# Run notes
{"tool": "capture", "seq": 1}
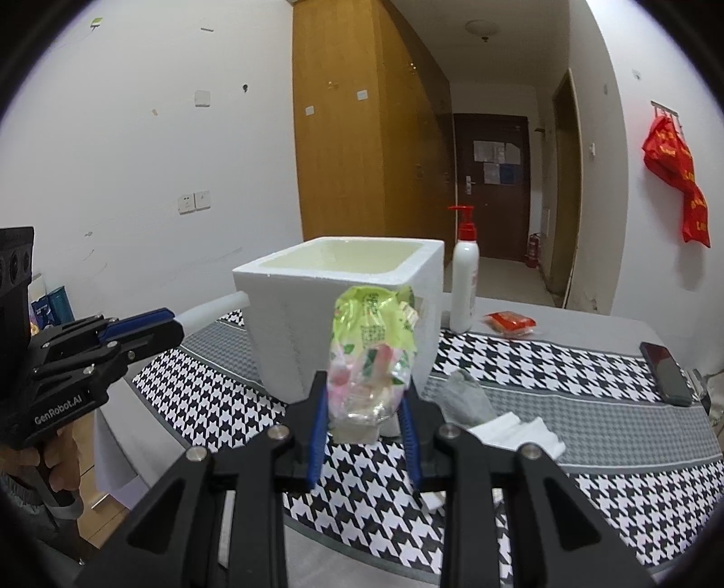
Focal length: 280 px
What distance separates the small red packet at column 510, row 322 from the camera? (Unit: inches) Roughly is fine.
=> 15
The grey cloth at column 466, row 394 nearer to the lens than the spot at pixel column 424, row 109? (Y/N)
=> Y
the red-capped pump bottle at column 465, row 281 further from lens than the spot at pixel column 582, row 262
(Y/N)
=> N
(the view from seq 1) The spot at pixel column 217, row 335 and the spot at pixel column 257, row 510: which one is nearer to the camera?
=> spot at pixel column 257, row 510
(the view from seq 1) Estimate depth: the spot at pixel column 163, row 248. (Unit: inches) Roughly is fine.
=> 36
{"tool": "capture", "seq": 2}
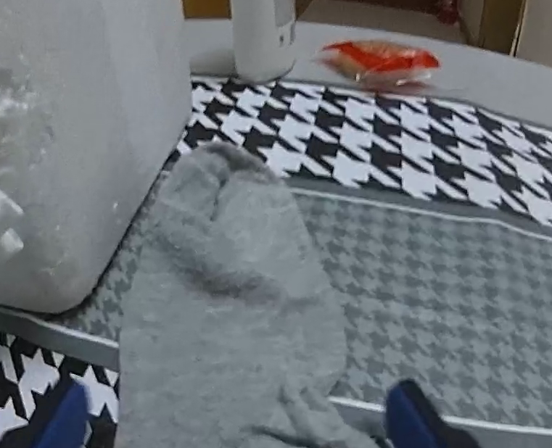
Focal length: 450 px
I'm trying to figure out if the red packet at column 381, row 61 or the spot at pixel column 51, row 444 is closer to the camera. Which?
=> spot at pixel column 51, row 444
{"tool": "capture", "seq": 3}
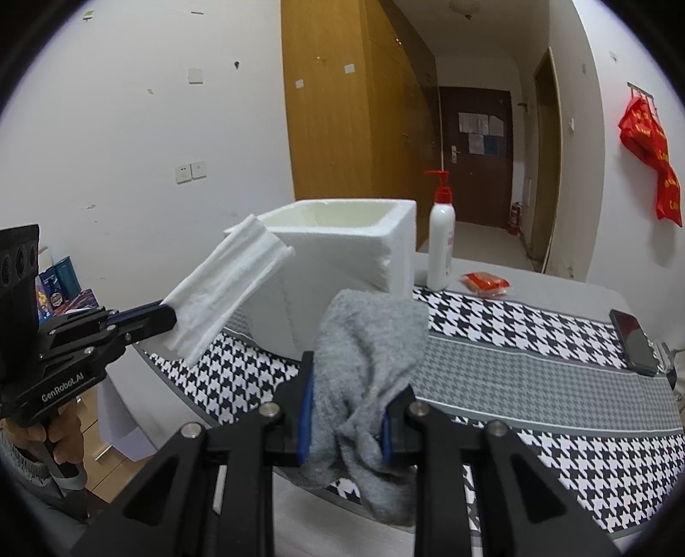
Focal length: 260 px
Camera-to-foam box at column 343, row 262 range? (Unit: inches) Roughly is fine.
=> 8
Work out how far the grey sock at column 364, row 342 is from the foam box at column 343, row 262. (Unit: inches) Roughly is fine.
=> 5
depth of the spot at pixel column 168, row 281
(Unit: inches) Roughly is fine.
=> 40
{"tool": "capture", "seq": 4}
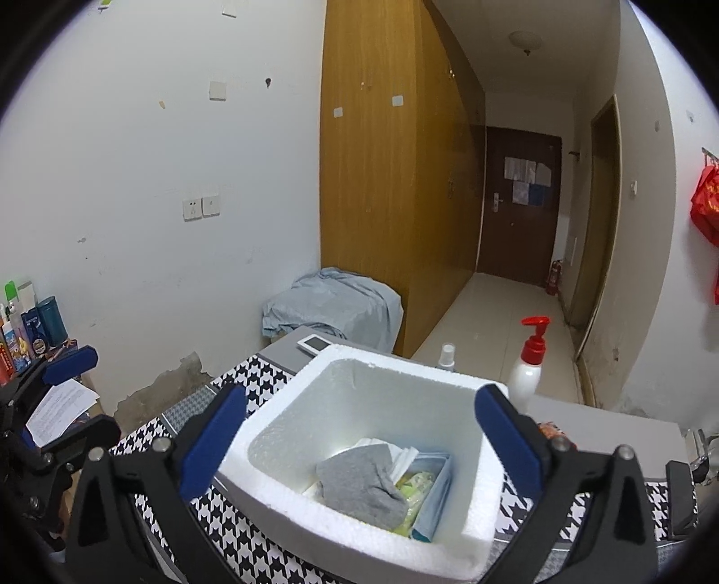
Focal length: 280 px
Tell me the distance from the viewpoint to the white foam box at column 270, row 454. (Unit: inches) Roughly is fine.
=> 7
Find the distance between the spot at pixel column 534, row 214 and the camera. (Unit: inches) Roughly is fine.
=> 111
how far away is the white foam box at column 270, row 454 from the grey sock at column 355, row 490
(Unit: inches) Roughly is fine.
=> 3
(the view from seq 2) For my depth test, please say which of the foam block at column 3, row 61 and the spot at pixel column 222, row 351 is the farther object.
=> spot at pixel column 222, row 351
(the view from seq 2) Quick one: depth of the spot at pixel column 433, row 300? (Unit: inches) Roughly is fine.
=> 6
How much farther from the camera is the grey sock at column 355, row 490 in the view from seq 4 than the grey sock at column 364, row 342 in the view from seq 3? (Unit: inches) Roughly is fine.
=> 4
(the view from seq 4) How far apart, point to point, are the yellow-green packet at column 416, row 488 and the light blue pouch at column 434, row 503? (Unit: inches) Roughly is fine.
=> 1
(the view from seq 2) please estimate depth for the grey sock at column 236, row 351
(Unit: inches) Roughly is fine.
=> 6
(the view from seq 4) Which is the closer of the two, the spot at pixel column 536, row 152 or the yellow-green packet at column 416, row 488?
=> yellow-green packet at column 416, row 488
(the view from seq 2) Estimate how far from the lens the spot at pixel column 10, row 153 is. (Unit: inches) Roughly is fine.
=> 4
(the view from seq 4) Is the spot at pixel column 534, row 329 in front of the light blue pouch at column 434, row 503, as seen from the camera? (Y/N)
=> N
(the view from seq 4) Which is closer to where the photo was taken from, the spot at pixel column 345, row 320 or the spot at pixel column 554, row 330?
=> spot at pixel column 345, row 320
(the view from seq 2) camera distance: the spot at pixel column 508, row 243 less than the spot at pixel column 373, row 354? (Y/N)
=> N
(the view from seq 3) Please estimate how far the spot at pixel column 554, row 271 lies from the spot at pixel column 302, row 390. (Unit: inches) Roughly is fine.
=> 80
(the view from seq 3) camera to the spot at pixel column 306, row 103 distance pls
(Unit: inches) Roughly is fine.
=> 51
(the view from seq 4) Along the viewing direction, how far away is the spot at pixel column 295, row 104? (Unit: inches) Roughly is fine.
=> 44
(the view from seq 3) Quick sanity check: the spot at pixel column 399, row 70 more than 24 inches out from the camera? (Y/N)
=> Y
